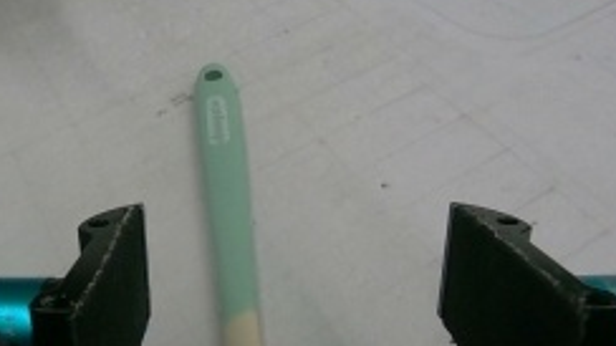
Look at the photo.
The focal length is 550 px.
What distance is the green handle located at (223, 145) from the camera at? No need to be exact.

0.19 meters.

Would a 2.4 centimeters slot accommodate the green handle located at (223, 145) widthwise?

Yes.

